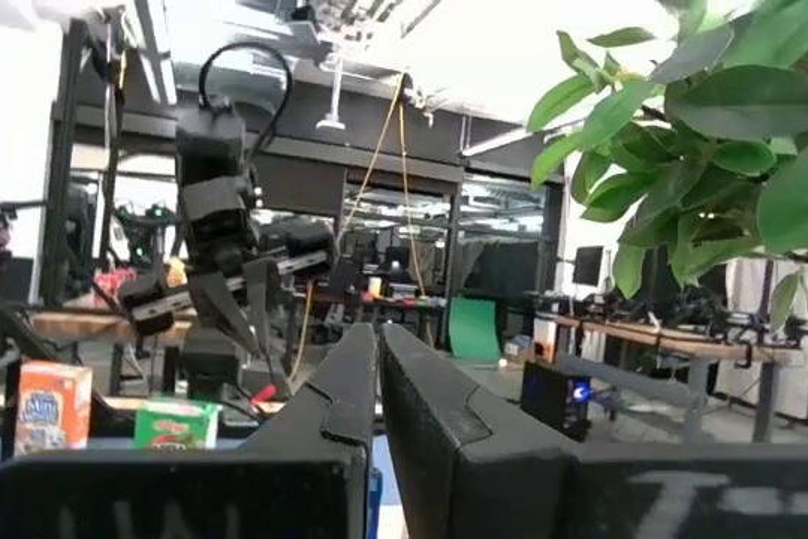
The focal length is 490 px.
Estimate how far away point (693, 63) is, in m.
0.164
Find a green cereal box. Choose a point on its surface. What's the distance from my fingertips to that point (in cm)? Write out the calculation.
Where the fingertips would meet: pixel (387, 353), depth: about 10.9 cm
Green cereal box: pixel (178, 421), depth: about 48.2 cm
Ahead = object depth - fingertip depth = 48.2 - 10.9 = 37.3 cm
Right of the fingertips: about -17.0 cm
Down from the fingertips: about 13.2 cm
Total distance = sqrt(ahead^2 + right^2 + down^2) = sqrt(37.3^2 + (-17.0)^2 + 13.2^2) = 43.1 cm
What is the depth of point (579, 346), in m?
4.050
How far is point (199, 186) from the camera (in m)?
0.393
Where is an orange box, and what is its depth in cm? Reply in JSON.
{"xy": [54, 394], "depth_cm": 57.2}
